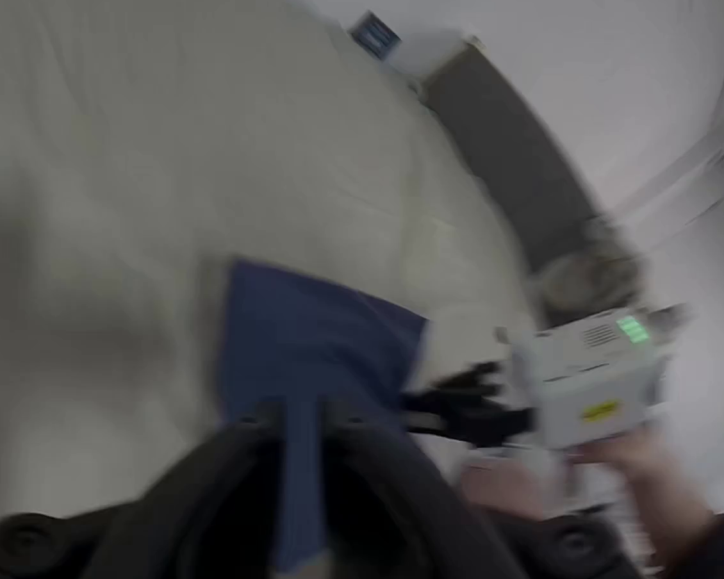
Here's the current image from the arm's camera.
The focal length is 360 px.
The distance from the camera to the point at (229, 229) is 23.6 centimetres.
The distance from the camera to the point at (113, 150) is 17.2 centimetres.
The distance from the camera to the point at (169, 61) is 23.0 centimetres.
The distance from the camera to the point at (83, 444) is 12.0 centimetres.
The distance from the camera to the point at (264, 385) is 22.0 centimetres.
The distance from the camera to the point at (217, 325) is 20.5 centimetres.
